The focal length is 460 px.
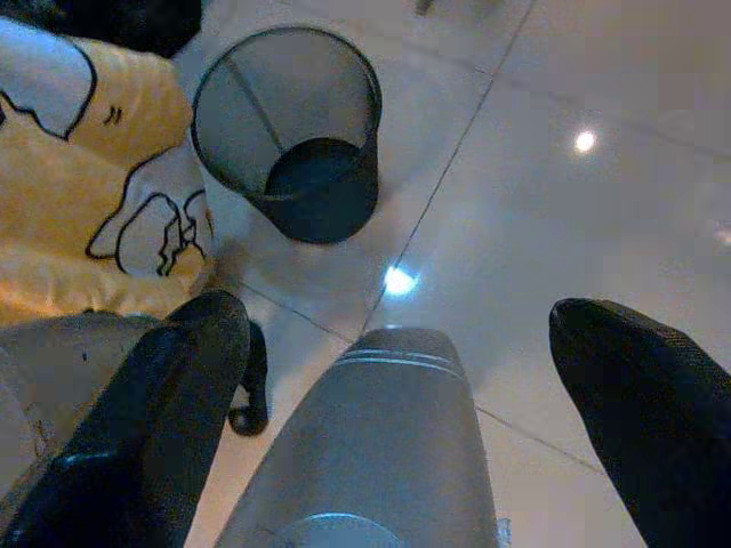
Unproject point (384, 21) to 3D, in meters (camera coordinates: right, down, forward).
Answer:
(0.033, -0.454, 0.841)

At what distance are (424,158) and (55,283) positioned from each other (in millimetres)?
561

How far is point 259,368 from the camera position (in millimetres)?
665

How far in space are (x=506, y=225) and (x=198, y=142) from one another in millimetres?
455

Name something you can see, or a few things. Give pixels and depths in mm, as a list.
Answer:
- bin (291, 138): 739 mm

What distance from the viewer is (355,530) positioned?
0.387ft

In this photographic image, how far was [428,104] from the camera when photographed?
78.4 centimetres

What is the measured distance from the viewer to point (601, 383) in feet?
0.274

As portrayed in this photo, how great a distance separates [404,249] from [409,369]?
0.519m

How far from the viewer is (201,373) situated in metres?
0.075

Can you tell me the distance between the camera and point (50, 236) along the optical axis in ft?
1.192

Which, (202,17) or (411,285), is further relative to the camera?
(202,17)

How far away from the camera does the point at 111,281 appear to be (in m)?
0.401

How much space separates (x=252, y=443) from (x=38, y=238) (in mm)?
427

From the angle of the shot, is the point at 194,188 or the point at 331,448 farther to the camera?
the point at 194,188

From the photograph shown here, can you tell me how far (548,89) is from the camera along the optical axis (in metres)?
0.768

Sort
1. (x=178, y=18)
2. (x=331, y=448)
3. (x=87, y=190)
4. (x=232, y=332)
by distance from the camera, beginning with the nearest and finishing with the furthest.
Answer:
1. (x=232, y=332)
2. (x=331, y=448)
3. (x=87, y=190)
4. (x=178, y=18)

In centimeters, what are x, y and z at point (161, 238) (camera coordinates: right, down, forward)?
(-20.8, -3.2, 46.8)
